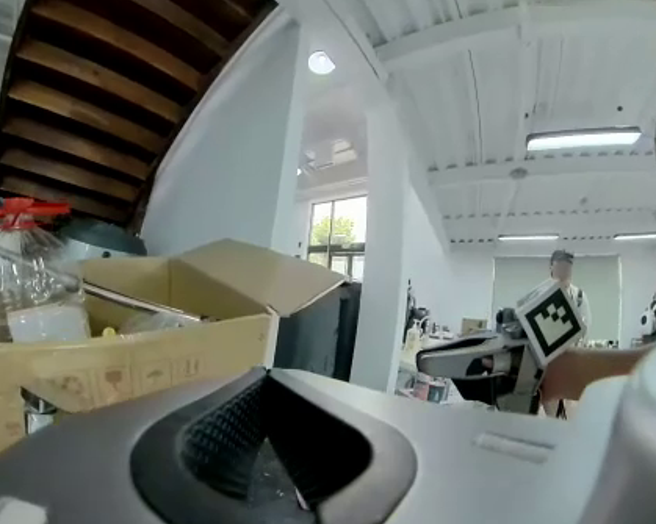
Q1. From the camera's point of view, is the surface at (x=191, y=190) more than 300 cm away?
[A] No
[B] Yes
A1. A

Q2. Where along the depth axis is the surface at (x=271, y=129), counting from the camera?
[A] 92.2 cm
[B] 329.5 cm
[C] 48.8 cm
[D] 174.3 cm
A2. A

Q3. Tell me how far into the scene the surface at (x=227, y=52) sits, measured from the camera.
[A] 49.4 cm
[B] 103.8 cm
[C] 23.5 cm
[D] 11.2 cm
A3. B

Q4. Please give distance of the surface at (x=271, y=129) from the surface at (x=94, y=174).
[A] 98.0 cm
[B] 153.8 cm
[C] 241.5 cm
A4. B

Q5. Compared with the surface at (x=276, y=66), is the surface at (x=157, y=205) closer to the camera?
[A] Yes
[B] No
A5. B

